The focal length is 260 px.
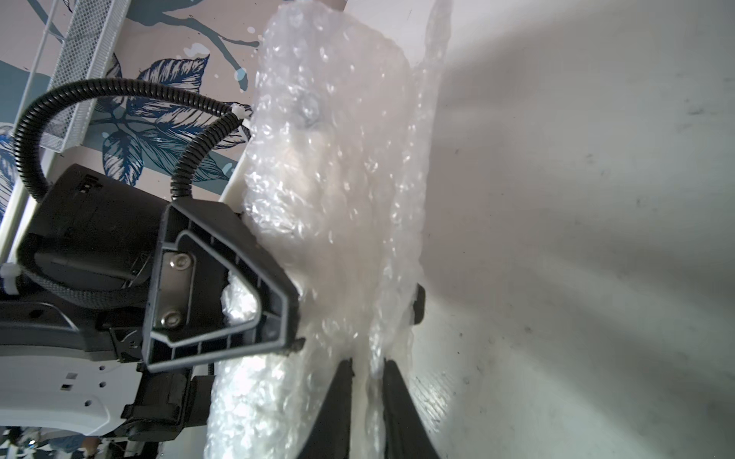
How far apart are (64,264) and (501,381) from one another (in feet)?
0.777

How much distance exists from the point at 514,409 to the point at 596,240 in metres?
0.092

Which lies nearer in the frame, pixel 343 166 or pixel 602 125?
pixel 343 166

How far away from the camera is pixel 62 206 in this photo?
126 mm

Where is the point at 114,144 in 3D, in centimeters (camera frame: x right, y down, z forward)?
(-49.5, -15.1, 50.6)

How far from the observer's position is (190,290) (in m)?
0.106

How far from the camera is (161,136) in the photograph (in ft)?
1.754

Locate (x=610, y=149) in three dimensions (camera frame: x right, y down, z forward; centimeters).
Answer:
(12.9, -3.8, 13.5)

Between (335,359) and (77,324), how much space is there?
7.59 inches

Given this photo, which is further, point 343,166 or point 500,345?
point 500,345

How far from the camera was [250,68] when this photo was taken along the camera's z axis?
571mm

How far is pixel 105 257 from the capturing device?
0.139 meters

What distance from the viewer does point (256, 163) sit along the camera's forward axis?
10.4 centimetres

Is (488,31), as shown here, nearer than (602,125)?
No

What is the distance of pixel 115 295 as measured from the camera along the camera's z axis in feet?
0.511

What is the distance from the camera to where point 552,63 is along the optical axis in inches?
6.77

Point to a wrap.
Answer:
[325,329]

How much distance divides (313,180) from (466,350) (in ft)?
0.459
